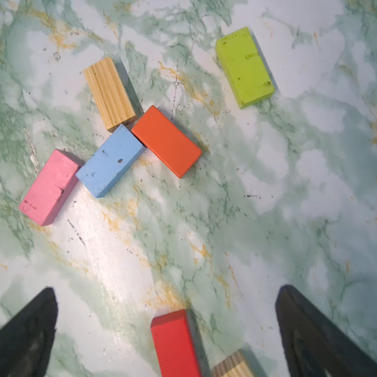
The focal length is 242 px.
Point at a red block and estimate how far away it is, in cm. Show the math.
Position in the image: (175, 349)
Endpoints: (157, 355), (193, 346)
Size in pixels = √((193 - 157)² + (355 - 346)²) = 37 px
True size ≈ 3.0 cm
Depth = focal length × true size / size in pixels = 242 × 3.0 / 37 = 19.6 cm
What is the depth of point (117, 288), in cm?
21.8
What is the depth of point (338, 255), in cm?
20.5
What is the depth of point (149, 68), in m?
0.239
